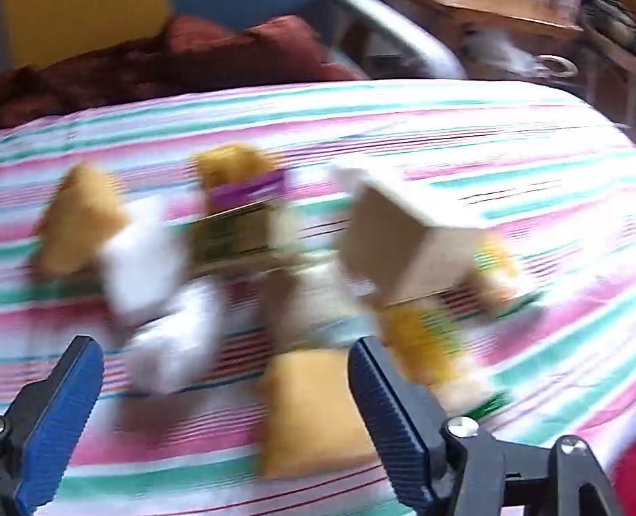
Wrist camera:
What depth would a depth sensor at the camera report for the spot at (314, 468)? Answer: 17.7 centimetres.
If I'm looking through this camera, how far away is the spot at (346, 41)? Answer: 123.1 centimetres.
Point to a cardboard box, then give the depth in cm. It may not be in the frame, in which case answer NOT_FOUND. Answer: (410, 243), 21.3 centimetres
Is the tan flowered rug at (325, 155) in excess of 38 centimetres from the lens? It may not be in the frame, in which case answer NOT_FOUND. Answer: NOT_FOUND
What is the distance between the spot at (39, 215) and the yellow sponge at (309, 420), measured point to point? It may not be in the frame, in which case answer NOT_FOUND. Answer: 27.0 centimetres.
